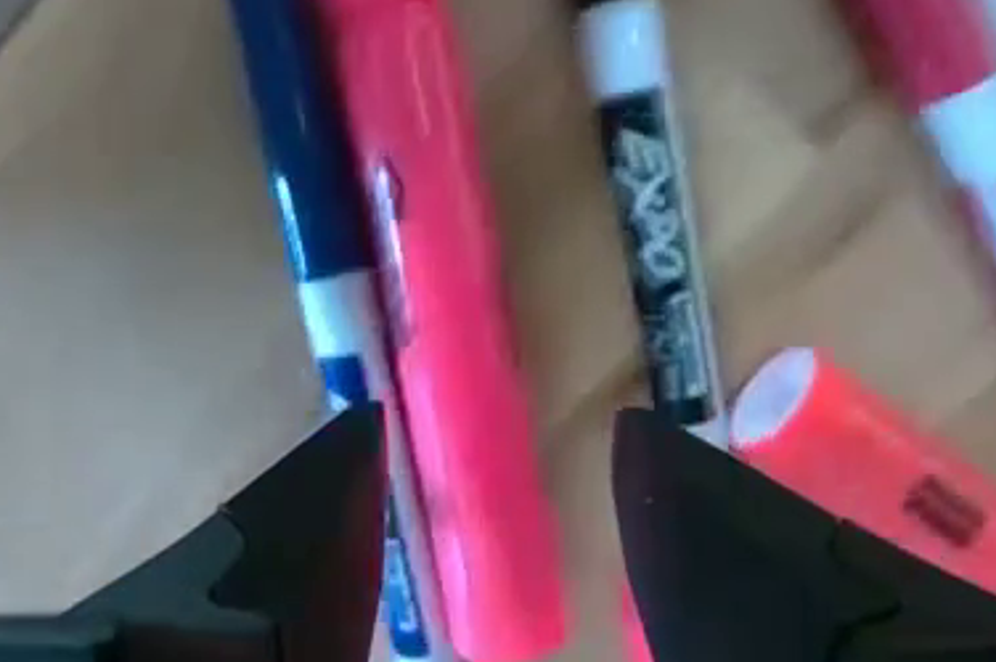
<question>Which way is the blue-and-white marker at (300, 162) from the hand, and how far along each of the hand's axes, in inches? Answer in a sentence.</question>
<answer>I'd say 1.1 inches to the left, 1.3 inches up and 0.8 inches forward.</answer>
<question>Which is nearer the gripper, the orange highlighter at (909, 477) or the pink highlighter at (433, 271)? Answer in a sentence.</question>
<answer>The pink highlighter is nearest.</answer>
